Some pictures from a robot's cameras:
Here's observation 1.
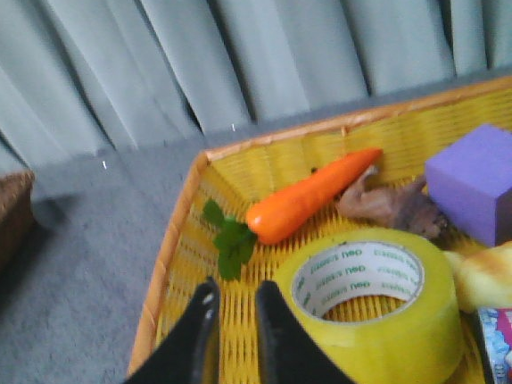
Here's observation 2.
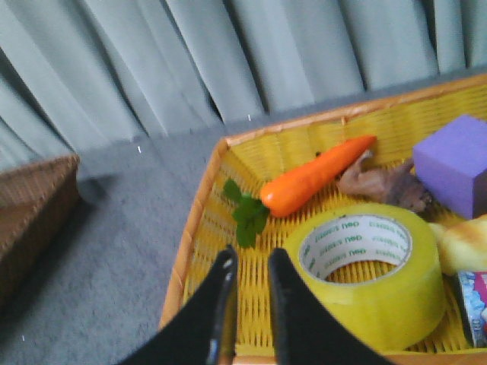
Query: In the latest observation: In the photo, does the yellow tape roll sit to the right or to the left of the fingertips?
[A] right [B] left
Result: A
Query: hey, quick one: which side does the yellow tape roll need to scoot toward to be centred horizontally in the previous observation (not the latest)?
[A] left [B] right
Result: A
